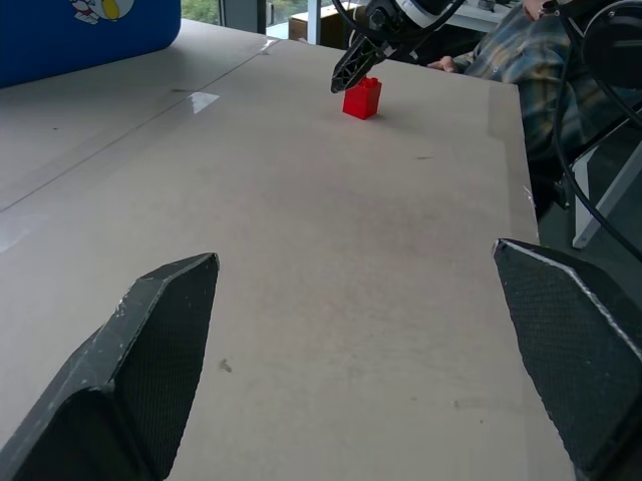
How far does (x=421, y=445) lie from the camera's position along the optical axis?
0.561 ft

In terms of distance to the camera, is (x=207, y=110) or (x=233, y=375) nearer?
(x=233, y=375)

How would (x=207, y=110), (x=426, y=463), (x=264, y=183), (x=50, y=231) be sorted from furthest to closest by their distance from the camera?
(x=207, y=110) > (x=264, y=183) > (x=50, y=231) > (x=426, y=463)

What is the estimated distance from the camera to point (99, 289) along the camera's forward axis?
217mm

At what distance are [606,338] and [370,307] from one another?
0.170 metres

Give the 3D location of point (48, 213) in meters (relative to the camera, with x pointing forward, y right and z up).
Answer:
(0.265, -0.184, 0.019)

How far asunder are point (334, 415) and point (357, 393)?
0.052 feet

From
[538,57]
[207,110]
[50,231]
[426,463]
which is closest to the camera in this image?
[426,463]

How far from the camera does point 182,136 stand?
36.3cm

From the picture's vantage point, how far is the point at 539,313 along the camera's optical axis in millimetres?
81

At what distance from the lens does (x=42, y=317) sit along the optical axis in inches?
7.90

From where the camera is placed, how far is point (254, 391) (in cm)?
18.4

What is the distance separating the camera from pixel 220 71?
0.500 metres

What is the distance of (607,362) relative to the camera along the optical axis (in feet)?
0.203

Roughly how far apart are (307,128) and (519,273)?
341 millimetres

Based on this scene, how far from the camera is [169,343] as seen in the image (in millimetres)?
72

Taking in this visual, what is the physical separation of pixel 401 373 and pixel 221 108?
1.094 feet

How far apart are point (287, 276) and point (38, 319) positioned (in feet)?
0.434

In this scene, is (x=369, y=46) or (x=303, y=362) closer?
(x=303, y=362)

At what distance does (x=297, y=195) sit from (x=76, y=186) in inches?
6.42

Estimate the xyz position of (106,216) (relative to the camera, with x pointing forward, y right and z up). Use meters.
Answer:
(0.266, -0.145, 0.017)

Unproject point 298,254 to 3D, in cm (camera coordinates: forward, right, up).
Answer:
(25.8, -1.5, -0.8)

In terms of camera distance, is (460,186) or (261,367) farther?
(460,186)
